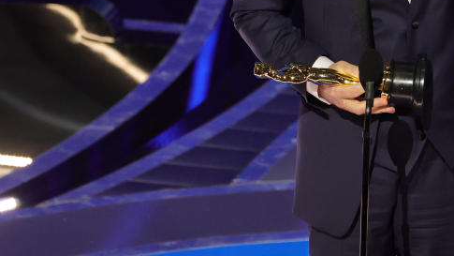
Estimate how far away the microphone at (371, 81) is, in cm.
1228.2
